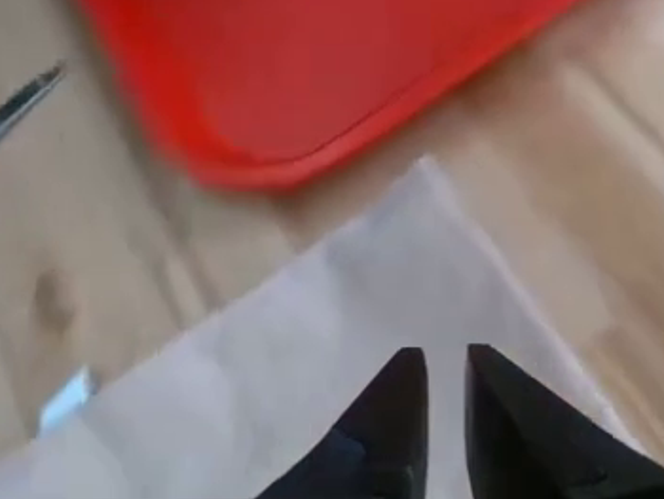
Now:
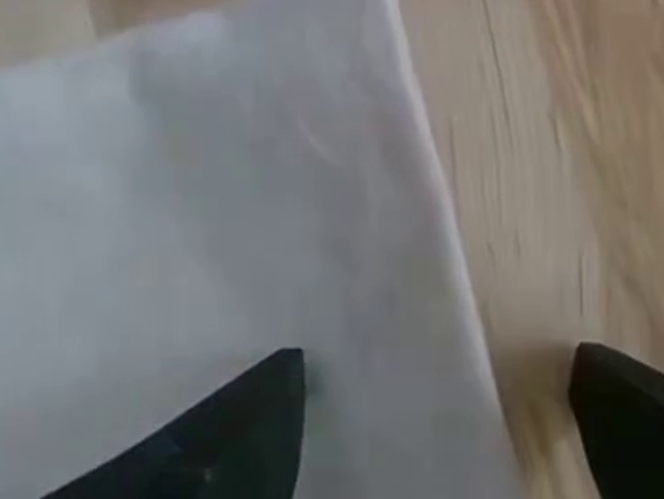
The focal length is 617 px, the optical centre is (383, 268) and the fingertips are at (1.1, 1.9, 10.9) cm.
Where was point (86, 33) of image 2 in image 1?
[291, 251]
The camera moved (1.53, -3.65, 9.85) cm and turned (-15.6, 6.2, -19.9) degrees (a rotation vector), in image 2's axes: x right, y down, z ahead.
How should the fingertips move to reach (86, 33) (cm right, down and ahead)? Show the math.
Match in image 1: (291, 251)
Lens distortion: small
Corrected for the turn = (291, 251) rotated by (15.6, -6.2, 19.9) degrees = (258, 33)
Shift in x = 258 - 86 = 172 px
Pixels from centre = 258 - 383 = -125 px
Depth = (focal length × move right - pixels from centre × move ahead) / shift = (617 × 1.53 - (-125) × 9.85) / 172 = (944.01 - (-1231.25)) / 172 = 2175.26 / 172 = 12.6 cm
Right of the camera = (x - centre x) × depth / focal length = (86 - 383) × 12.6 / 617 = -6.1 cm
Down from the camera = (y - centre y) × depth / focal length = (33 - 268) × 12.6 / 617 = -4.8 cm
Offset = (right, down, depth) - fingertips = (-6.1, -4.8, 12.6) - (1.1, 1.9, 10.9) = (-7.2, -6.7, 1.7) cm
Between the fingers? no
